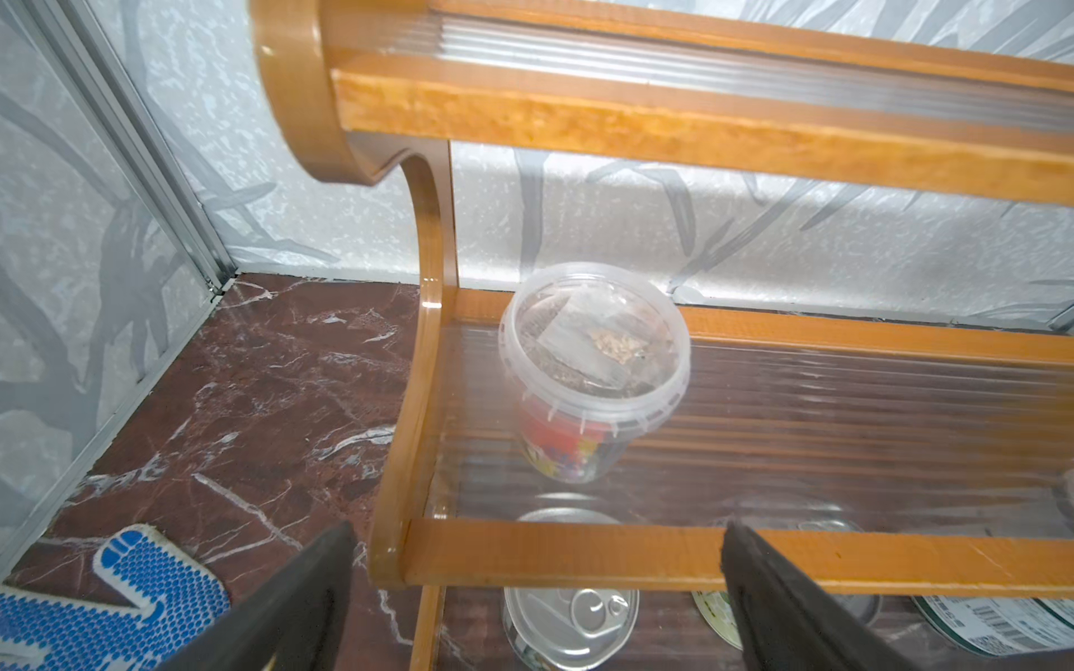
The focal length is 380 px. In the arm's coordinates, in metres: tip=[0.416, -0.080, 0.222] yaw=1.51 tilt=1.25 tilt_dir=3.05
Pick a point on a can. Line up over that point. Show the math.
Can: pixel (568, 627)
Going straight down, the gripper lands at: (502, 657)
Gap right in the image ≈ 0.031 m
Gap up in the image ≈ 0.005 m
Image right, in the arm's axes = (cos(yaw), sin(yaw)) = (cos(1.51), sin(1.51)) = (0.061, 0.998)
Image up, in the arm's axes = (-sin(yaw), cos(yaw)) = (-0.998, 0.061)
Move = gap right × image right + gap up × image up = 0.031 × (0.061, 0.998) + 0.005 × (-0.998, 0.061) = (-0.003, 0.031) m
New position = tip + move = (0.416, -0.080) + (-0.003, 0.031) = (0.413, -0.049) m
Distance to move = √((-0.003)² + 0.031²) = 0.031 m
Lined up already (within 0.02 m)? 0.031 ≥ 0.02, so no
